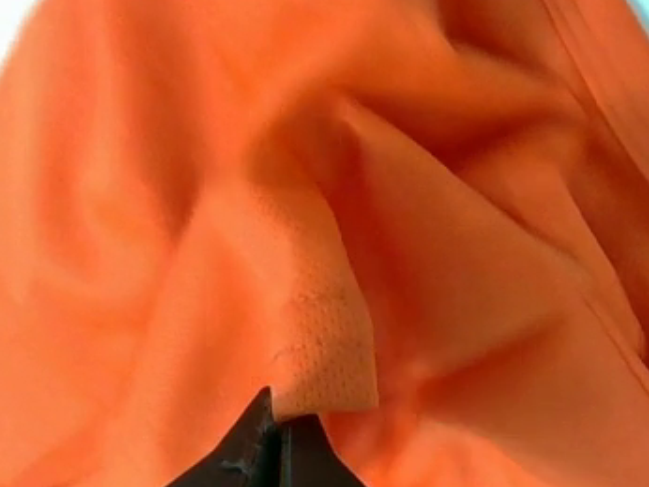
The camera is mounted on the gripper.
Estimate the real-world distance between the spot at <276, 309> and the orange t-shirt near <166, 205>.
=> 6.9 centimeters
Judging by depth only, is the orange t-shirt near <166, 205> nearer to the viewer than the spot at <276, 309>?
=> no
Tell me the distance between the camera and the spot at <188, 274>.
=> 19.8 centimeters
